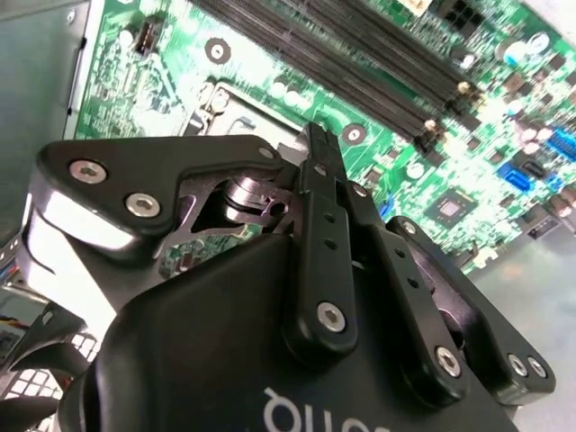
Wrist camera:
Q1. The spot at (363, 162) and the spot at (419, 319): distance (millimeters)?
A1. ~119 mm.

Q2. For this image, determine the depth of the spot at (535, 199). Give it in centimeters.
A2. ~19.4 cm.

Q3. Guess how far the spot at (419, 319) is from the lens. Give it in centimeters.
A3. ~8.0 cm.

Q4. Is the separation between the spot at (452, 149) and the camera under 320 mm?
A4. Yep.

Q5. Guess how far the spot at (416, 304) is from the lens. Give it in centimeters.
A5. ~8.4 cm.

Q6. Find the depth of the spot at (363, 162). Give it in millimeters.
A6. ~188 mm.

